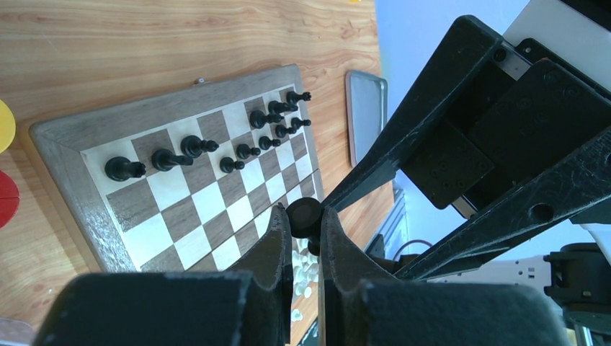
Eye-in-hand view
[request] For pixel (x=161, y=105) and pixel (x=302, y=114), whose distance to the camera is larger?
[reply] pixel (x=302, y=114)
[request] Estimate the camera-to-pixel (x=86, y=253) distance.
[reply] 8.4 in
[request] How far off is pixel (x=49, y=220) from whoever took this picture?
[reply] 8.1 in
